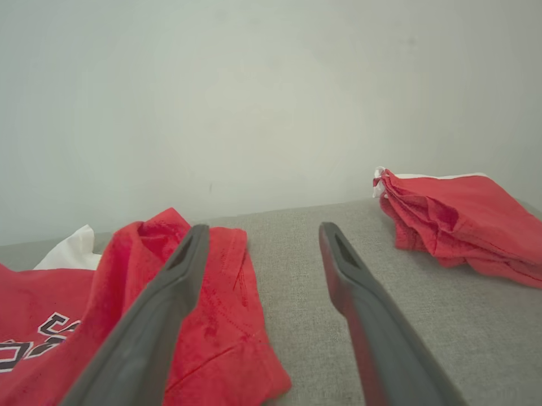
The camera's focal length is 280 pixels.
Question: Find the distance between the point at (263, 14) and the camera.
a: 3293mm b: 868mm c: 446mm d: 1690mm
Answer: c

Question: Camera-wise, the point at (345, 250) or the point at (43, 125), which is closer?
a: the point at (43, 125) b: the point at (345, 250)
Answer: b

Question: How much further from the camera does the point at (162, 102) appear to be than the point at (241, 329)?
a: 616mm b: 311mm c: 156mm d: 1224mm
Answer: b

